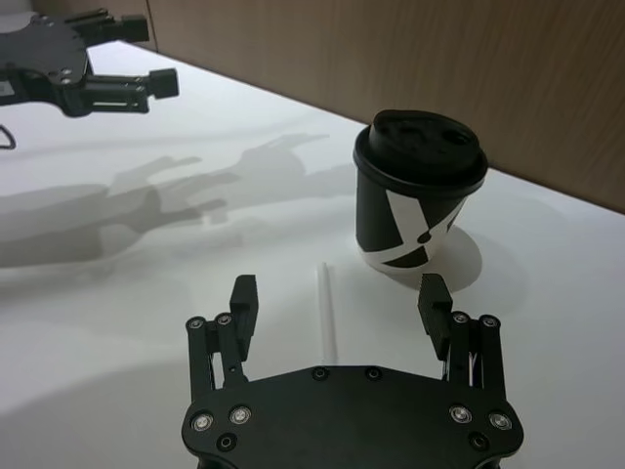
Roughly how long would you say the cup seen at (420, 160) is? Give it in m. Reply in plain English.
In real life, the cup seen at (420, 160) is about 0.117 metres long.
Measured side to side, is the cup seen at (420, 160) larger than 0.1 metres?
nope
